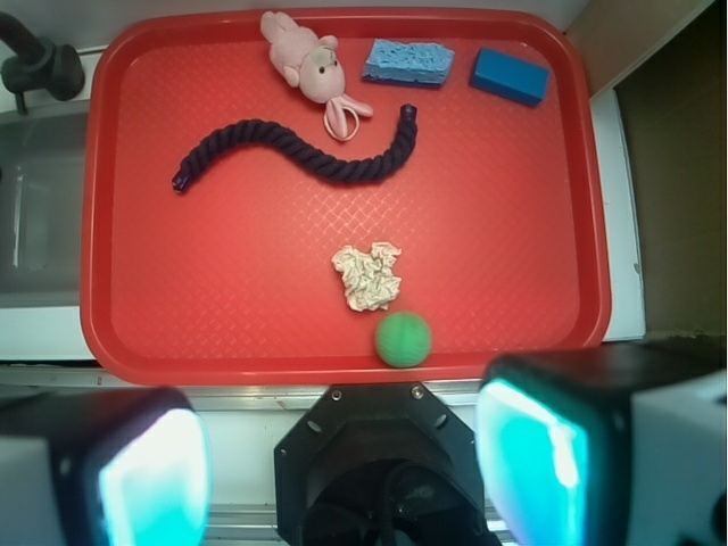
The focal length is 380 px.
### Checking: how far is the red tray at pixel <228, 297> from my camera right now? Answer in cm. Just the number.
30.1

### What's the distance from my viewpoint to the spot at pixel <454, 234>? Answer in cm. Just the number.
30.9

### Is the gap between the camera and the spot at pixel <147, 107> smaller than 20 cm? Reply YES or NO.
NO.

